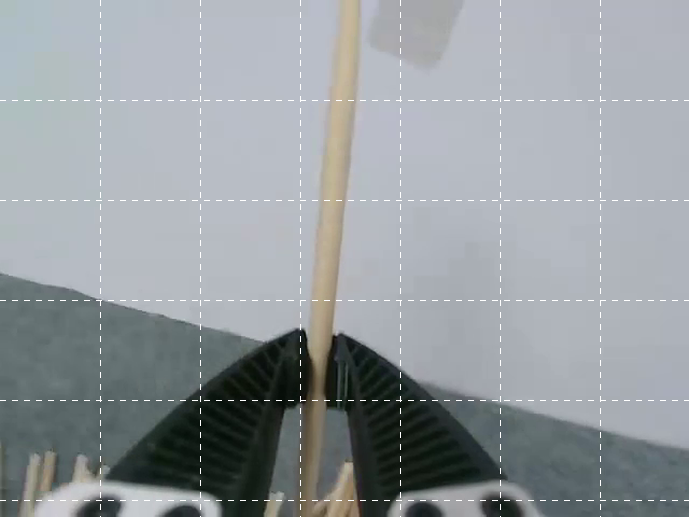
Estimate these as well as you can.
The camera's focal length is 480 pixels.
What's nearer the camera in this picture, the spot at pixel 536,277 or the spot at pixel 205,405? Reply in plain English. It's the spot at pixel 205,405.
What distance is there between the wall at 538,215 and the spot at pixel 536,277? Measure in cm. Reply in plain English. Roughly 6.7 centimeters.
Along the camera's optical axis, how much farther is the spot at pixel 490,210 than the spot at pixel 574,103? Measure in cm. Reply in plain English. by 5.8 centimeters
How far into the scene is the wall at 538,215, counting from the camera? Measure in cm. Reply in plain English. About 43.0 centimeters from the camera.
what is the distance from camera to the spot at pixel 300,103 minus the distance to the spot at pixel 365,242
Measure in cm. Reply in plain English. -6.8 centimeters.
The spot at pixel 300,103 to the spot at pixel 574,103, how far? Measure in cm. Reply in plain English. Just about 21.5 centimeters.
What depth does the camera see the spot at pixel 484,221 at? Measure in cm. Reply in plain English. 44.1 centimeters or so.
